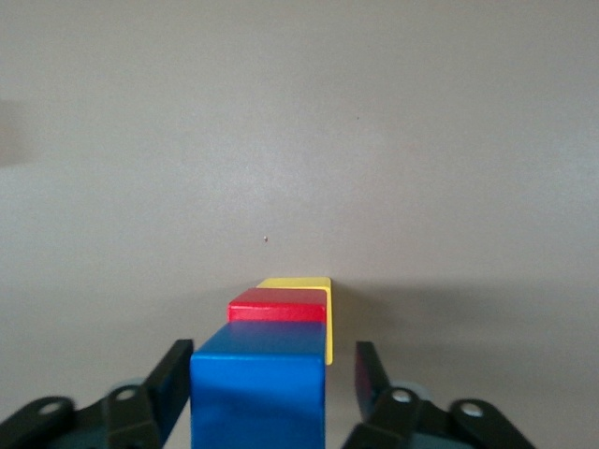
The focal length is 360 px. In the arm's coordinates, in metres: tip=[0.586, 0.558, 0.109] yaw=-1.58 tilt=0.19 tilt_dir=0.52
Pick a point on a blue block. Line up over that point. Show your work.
Blue block: pixel (257, 383)
Where the gripper would land: (278, 357)
Gap right in the picture: about -0.002 m
Gap up in the picture: about 0.002 m
Picture right, in the arm's axes = (cos(yaw), sin(yaw)) = (cos(-1.58), sin(-1.58)) = (-0.009, -1.000)
Picture up, in the arm's axes = (-sin(yaw), cos(yaw)) = (1.000, -0.009)
Move = gap right * picture right + gap up * picture up = -0.002 * (-0.009, -1.000) + 0.002 * (1.000, -0.009) = (0.002, 0.002) m
Target = tip + move = (0.586, 0.558) + (0.002, 0.002) = (0.588, 0.560) m
Distance to move = sqrt(0.002^2 + 0.002^2) = 0.003 m
Lined up already (within 0.02 m)? 0.003 < 0.02, so yes
